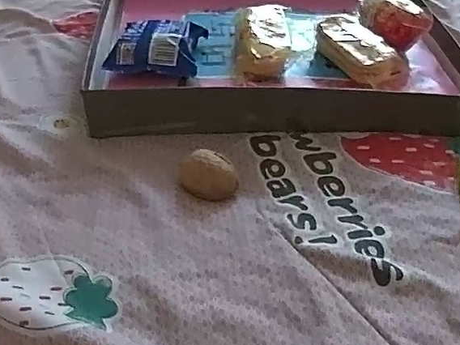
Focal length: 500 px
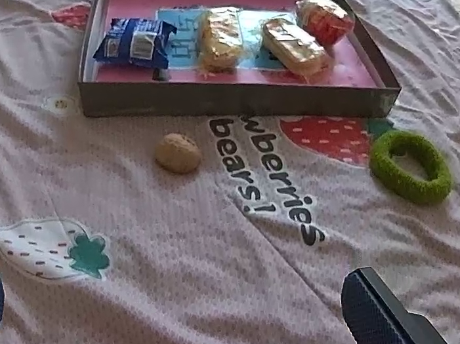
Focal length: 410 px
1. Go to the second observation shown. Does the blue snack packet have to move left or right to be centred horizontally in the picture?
right
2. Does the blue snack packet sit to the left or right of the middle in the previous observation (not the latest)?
left
